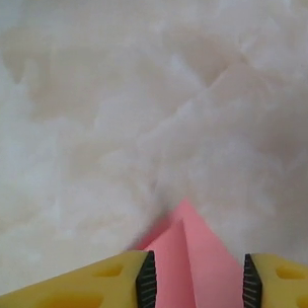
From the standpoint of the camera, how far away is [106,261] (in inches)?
3.42

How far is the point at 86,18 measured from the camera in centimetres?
18.3

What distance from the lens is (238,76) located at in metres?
0.22

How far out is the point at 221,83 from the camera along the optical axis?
0.22 meters

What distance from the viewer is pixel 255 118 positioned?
0.754ft

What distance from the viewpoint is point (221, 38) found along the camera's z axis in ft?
0.70

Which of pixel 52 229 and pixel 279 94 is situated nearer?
pixel 52 229

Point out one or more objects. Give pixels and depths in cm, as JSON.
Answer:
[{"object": "paper", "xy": [189, 254], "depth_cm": 22.0}]

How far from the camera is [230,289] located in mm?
235

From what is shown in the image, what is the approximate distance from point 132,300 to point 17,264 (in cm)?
12.2

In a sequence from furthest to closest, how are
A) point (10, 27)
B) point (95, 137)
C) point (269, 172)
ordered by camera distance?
point (269, 172) > point (95, 137) > point (10, 27)

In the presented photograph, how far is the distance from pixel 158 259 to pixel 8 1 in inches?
5.56

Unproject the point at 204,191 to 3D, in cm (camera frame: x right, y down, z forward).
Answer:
(2.8, 2.1, 22.0)

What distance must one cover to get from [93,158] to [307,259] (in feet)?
0.53

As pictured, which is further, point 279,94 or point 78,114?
point 279,94

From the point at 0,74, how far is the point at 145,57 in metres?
0.07

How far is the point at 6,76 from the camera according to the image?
0.565 feet

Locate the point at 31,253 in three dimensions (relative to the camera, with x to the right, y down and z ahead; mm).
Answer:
(-53, 44, 185)
